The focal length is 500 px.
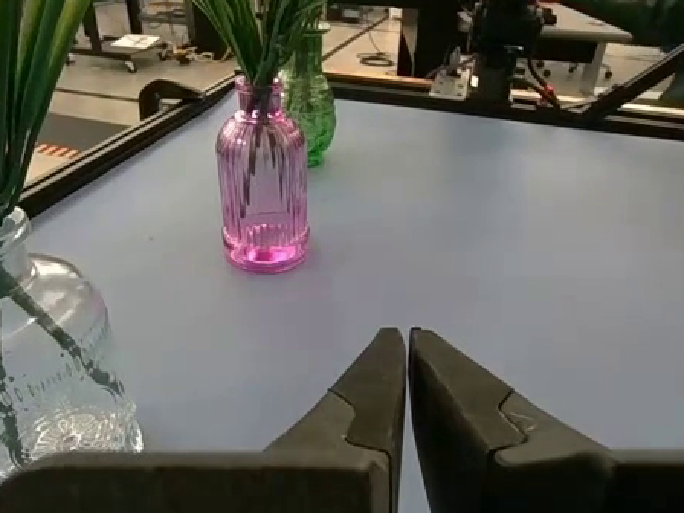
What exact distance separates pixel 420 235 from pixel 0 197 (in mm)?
304

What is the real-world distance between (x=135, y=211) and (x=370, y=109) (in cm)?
37.1

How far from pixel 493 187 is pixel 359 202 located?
5.53 inches

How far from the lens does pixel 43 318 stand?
6.88 inches

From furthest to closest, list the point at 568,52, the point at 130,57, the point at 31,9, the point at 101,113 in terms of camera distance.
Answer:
the point at 130,57
the point at 101,113
the point at 568,52
the point at 31,9

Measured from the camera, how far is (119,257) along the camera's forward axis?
367 millimetres

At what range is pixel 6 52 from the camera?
12.9 cm

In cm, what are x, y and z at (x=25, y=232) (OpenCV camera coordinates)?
(-10.3, -0.8, 16.3)

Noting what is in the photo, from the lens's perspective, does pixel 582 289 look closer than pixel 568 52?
Yes

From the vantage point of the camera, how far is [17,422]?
17.5 centimetres

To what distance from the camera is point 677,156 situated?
22.71 inches

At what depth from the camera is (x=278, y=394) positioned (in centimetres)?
26.9

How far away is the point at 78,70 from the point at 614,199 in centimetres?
399.2

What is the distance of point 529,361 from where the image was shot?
0.965 feet

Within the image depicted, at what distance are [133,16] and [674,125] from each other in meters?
4.329

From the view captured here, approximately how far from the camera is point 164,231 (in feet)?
1.303

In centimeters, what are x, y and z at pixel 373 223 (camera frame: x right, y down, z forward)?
(2.7, -2.8, 41.8)

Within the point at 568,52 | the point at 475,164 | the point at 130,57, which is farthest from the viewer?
the point at 130,57

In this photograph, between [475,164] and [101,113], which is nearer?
[475,164]

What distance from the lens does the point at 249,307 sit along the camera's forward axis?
0.327m

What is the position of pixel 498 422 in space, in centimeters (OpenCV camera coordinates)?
(2.1, 2.2, 6.4)

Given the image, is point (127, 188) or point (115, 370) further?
point (127, 188)

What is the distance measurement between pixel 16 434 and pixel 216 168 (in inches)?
14.00
